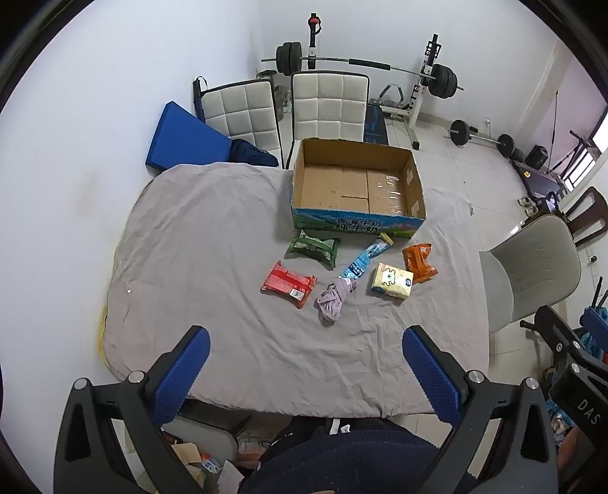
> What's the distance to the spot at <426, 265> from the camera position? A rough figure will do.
~52 cm.
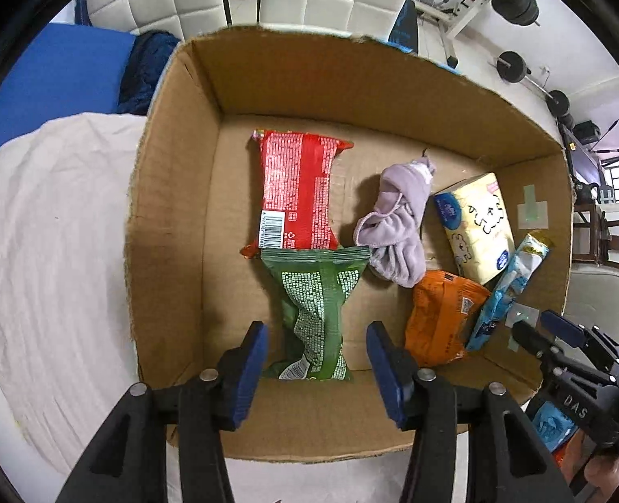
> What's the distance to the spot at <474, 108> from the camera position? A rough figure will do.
~14 cm.
